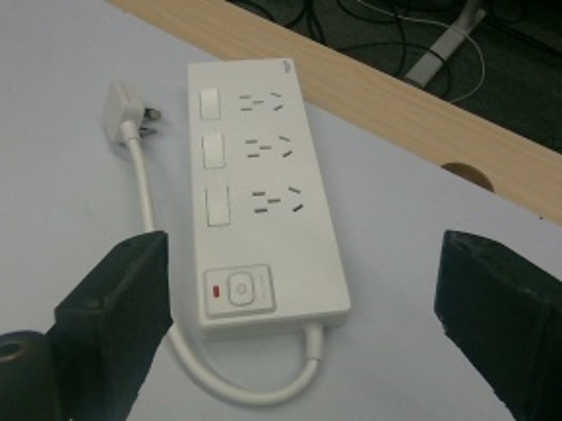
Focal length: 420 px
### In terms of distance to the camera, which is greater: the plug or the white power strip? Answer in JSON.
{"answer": "plug"}

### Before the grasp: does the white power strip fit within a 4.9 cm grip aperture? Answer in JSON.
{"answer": false}

